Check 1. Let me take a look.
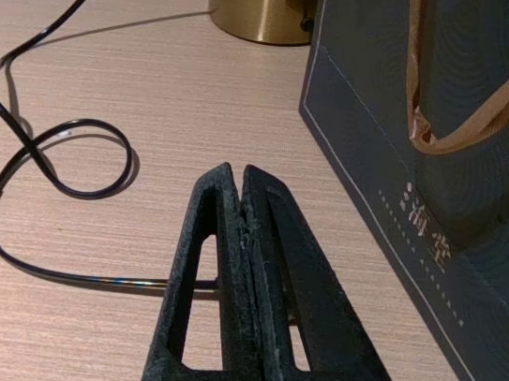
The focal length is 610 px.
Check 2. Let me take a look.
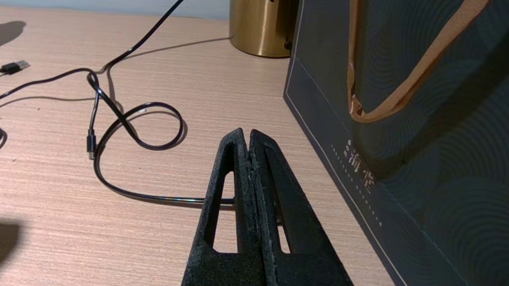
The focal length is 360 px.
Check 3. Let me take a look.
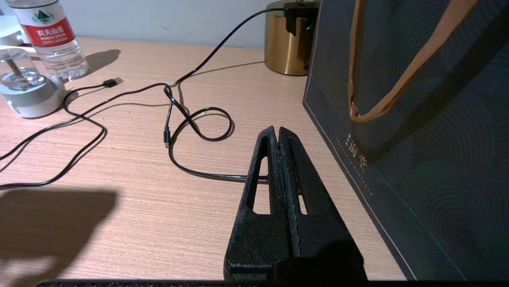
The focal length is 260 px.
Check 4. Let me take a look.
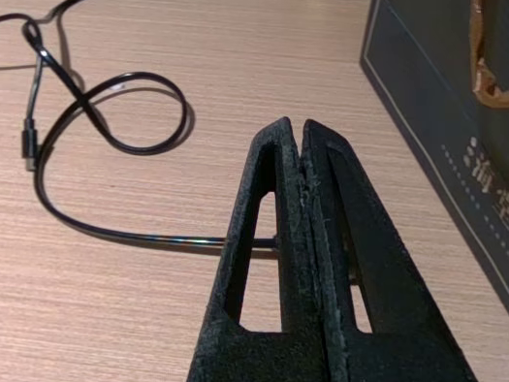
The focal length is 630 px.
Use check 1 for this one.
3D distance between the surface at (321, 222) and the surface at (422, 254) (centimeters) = 6.7
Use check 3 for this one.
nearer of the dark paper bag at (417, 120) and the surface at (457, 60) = surface at (457, 60)
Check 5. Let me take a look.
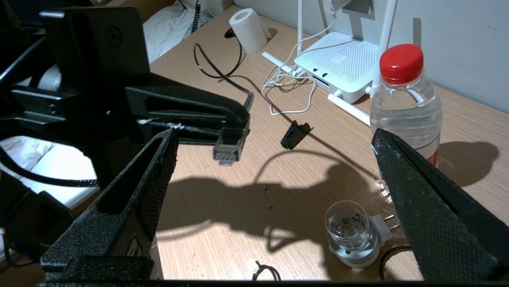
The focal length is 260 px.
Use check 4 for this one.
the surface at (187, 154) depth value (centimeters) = 35.3
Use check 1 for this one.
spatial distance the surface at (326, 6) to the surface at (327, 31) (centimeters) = 1.4
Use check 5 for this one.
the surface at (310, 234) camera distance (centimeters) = 35.3
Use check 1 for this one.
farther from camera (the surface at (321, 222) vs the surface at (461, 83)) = surface at (321, 222)
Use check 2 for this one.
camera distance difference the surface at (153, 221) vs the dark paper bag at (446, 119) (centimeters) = 7.8
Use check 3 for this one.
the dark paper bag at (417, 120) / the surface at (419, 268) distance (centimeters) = 12.3
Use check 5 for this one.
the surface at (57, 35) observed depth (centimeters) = 14.1
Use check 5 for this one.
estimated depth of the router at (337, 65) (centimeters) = 50.9
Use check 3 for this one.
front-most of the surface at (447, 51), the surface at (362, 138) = surface at (447, 51)
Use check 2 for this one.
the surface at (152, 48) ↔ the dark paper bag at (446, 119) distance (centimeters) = 39.9
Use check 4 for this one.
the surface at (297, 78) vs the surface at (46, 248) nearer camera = surface at (46, 248)
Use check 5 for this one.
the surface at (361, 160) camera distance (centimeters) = 39.1
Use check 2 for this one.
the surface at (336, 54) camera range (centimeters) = 30.3
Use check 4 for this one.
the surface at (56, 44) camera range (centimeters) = 42.8
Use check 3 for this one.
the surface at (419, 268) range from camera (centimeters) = 21.1
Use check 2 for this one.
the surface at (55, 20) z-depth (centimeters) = 54.2
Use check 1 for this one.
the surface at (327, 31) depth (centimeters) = 36.6
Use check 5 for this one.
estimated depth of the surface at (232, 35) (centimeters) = 85.0
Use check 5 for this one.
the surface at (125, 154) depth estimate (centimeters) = 17.9
